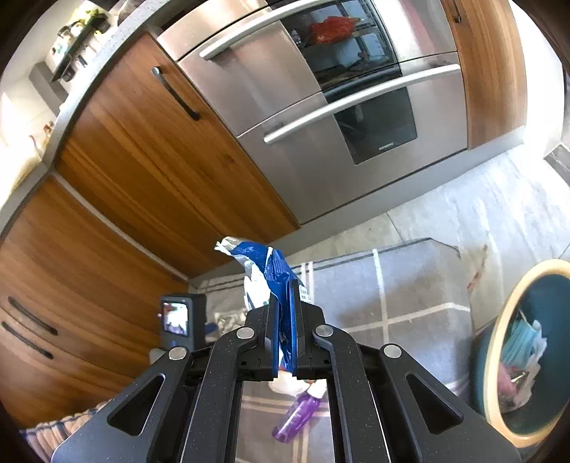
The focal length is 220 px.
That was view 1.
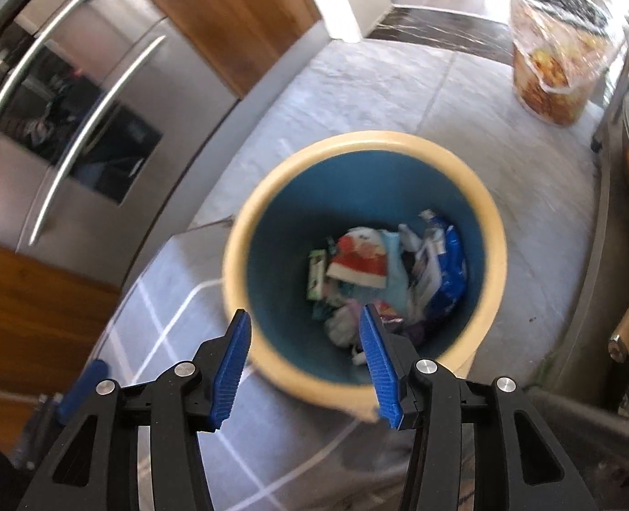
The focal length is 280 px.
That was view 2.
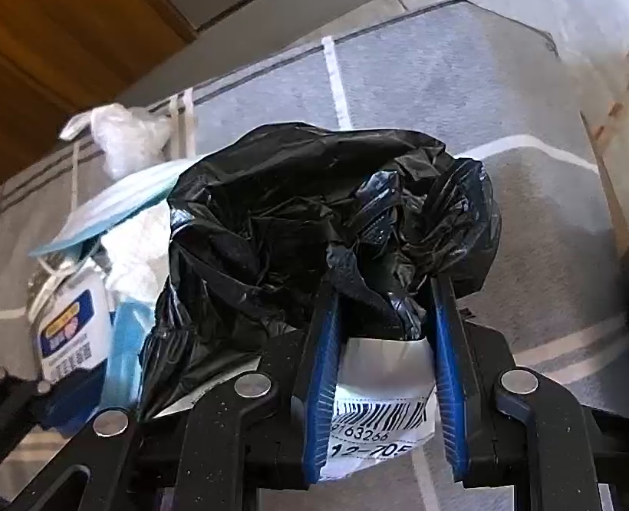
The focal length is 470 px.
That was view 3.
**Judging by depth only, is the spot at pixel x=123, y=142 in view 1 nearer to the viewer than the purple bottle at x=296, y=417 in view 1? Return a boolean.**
false

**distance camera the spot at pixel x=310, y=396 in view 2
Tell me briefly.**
Looks like 20.5 cm.

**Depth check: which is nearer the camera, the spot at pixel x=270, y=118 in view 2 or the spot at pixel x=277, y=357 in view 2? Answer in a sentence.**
I'd say the spot at pixel x=277, y=357 in view 2.

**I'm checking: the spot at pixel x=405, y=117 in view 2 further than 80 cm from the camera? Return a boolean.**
false

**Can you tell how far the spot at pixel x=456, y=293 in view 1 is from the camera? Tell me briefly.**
Somewhere near 24.9 cm.

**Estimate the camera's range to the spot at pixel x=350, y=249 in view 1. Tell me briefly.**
Close to 63.8 cm.

